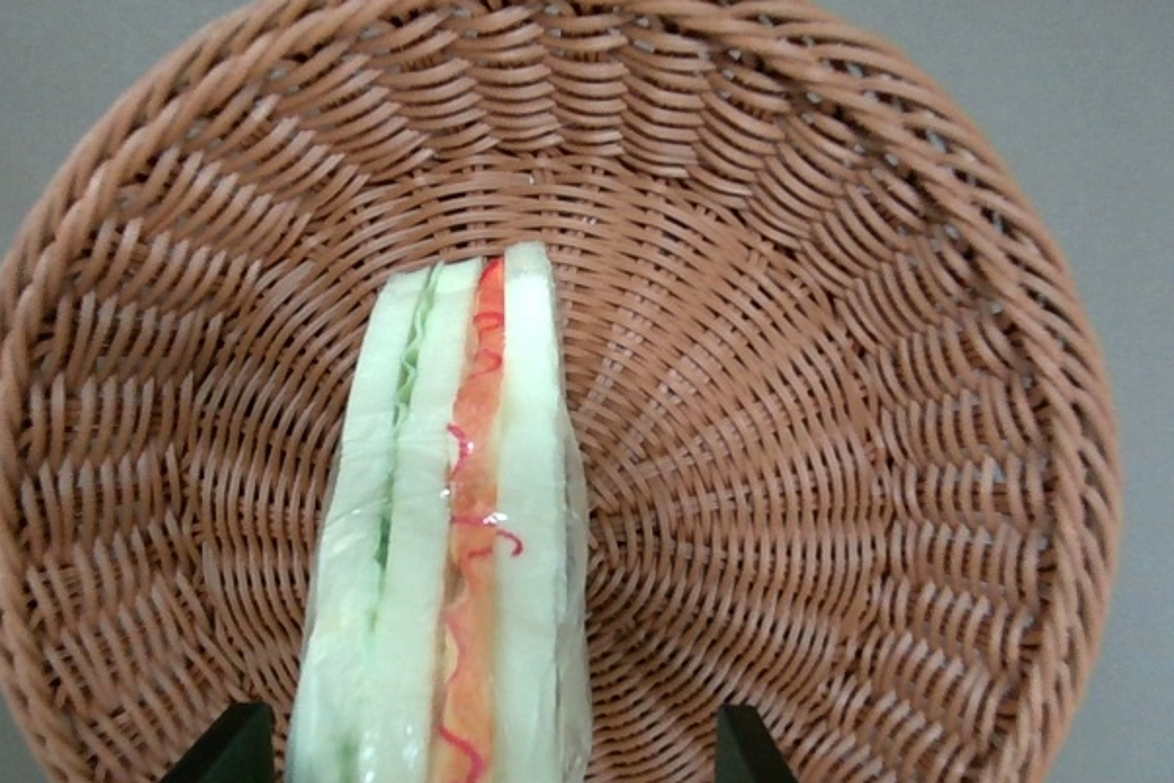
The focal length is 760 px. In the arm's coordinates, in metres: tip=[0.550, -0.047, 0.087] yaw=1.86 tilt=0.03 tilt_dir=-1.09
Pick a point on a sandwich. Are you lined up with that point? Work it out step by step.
Sandwich: pixel (456, 585)
Where the gripper would land: (500, 717)
Gap right in the image ≈ -0.006 m
Gap up in the image ≈ 0.034 m
Image right, in the arm's axes = (cos(yaw), sin(yaw)) = (cos(1.86), sin(1.86)) = (-0.285, 0.958)
Image up, in the arm's axes = (-sin(yaw), cos(yaw)) = (-0.958, -0.285)
Move = gap right × image right + gap up × image up = -0.006 × (-0.285, 0.958) + 0.034 × (-0.958, -0.285) = (-0.031, -0.015) m
Target = tip + move = (0.550, -0.047) + (-0.031, -0.015) = (0.519, -0.062) m
Distance to move = √((-0.031)² + (-0.015)²) = 0.034 m
Lined up (within 0.02 m)? 0.034 ≥ 0.02, so no
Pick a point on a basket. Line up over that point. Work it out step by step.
Basket: pixel (863, 485)
Where the gripper would land: (500, 717)
Gap right in the image ≈ 0.103 m
Gap up in the image ≈ 0.037 m
Image right, in the arm's axes = (cos(yaw), sin(yaw)) = (cos(1.86), sin(1.86)) = (-0.285, 0.958)
Image up, in the arm's axes = (-sin(yaw), cos(yaw)) = (-0.958, -0.285)
Move = gap right × image right + gap up × image up = 0.103 × (-0.285, 0.958) + 0.037 × (-0.958, -0.285) = (-0.065, 0.088) m
Target = tip + move = (0.550, -0.047) + (-0.065, 0.088) = (0.485, 0.041) m
Distance to move = √((-0.065)² + 0.088²) = 0.109 m
Lined up already (within 0.02 m)? 0.109 ≥ 0.02, so no
